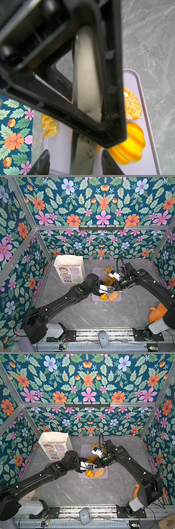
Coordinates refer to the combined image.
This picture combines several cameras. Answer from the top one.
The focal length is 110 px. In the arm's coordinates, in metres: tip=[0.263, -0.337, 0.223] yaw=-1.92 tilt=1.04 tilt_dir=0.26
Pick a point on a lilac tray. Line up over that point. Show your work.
Lilac tray: at (146, 171)
Going straight down, the gripper lands at: (131, 143)
Offset right in the picture ≈ 0.007 m
Offset up in the picture ≈ -0.054 m
Picture right, in the arm's axes = (cos(yaw), sin(yaw)) = (cos(-1.92), sin(-1.92)) = (-0.342, -0.940)
Picture up, in the arm's axes = (-sin(yaw), cos(yaw)) = (0.940, -0.342)
Move = offset right × picture right + offset up × picture up = 0.007 × (-0.342, -0.940) + (-0.054) × (0.940, -0.342) = (-0.053, 0.012) m
Goal = tip + move = (0.263, -0.337) + (-0.053, 0.012) = (0.210, -0.325) m
Length of the move = √((-0.053)² + 0.012²) = 0.054 m
Lined up already (within 0.02 m)? 0.054 ≥ 0.02, so no
